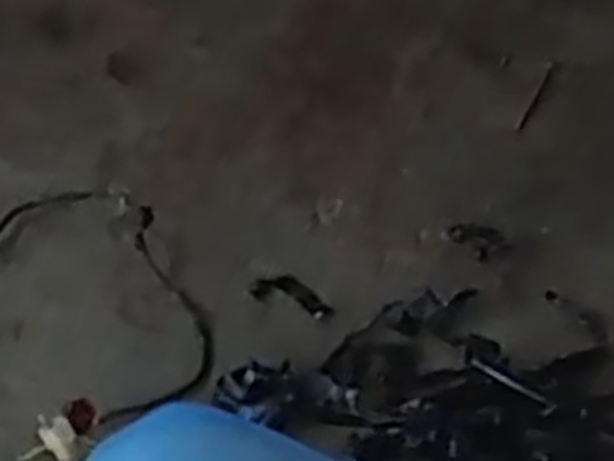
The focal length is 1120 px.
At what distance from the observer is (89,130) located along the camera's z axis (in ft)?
3.739

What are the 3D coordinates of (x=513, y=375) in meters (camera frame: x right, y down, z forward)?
(0.175, 0.123, 0.958)

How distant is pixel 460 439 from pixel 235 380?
189mm

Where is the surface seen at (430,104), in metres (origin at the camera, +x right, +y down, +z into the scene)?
(0.135, -0.138, 1.234)

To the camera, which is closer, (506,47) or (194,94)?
(194,94)

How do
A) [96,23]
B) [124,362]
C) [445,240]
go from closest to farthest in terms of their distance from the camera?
[124,362] → [445,240] → [96,23]

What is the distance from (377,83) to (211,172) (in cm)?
25.7

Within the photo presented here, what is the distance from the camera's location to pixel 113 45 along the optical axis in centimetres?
122.8

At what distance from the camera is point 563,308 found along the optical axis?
1030mm

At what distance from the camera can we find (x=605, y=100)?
119.0 cm

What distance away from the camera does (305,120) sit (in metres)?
1.160

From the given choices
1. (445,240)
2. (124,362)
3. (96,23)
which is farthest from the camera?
(96,23)

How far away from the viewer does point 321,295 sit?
1031mm

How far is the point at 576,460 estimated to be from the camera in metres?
0.912

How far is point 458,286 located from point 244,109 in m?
0.303

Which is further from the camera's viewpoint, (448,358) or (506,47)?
(506,47)

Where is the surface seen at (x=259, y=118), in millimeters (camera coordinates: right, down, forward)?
(-50, -115, 1155)

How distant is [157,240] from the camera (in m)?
1.046

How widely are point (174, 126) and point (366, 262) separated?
0.250m

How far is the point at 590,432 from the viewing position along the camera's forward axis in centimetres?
92.5

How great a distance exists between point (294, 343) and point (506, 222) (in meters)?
0.248

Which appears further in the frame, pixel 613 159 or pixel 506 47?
pixel 506 47

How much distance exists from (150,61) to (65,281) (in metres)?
0.315
